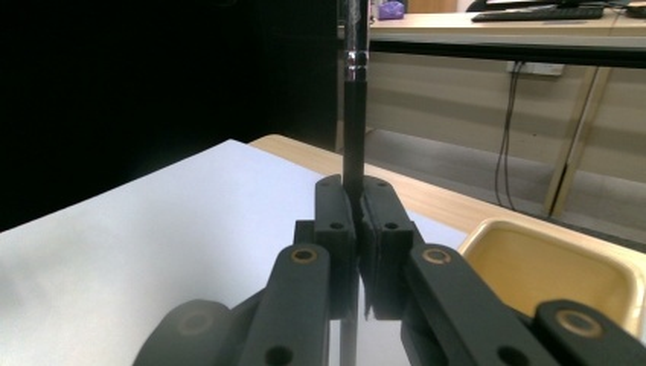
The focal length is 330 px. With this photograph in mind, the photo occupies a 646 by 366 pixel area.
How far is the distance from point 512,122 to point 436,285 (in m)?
1.447

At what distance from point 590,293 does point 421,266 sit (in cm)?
19.1

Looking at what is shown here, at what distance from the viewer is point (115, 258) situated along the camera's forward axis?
1.245 feet

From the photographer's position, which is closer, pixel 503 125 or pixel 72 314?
pixel 72 314

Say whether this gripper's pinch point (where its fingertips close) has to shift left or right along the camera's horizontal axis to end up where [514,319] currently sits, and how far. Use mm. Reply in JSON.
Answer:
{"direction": "right", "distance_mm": 21}

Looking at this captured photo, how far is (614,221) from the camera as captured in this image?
128.6cm

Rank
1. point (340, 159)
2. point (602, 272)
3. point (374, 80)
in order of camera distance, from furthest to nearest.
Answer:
point (374, 80)
point (340, 159)
point (602, 272)

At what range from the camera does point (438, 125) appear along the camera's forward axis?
4.933 ft

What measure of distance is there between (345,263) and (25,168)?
0.911 meters

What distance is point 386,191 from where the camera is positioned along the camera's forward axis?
0.098 m

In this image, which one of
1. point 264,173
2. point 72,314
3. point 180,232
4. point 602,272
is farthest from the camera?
point 264,173

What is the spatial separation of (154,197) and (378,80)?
1337mm

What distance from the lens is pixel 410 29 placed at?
1382 mm

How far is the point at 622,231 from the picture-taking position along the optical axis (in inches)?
49.83

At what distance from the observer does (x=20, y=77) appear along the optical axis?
0.680 metres

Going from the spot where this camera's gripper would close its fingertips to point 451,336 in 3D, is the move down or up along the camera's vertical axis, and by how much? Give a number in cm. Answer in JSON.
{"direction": "down", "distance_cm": 1.7}

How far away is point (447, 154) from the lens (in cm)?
177.4

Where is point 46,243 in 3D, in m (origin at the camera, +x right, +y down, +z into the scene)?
(-0.350, 0.078, 0.416)

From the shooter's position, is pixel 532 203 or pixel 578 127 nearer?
pixel 578 127

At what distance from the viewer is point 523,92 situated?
1219mm

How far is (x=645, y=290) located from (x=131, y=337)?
0.358m

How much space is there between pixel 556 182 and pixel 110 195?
1.479 metres

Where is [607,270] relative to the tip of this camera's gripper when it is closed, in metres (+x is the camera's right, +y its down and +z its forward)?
(0.149, 0.043, 0.070)

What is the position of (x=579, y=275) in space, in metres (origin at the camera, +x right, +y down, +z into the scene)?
(0.153, 0.055, 0.195)

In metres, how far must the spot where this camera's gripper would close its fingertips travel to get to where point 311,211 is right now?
0.315

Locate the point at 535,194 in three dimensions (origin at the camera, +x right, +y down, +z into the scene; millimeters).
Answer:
(915, 53, 1411)
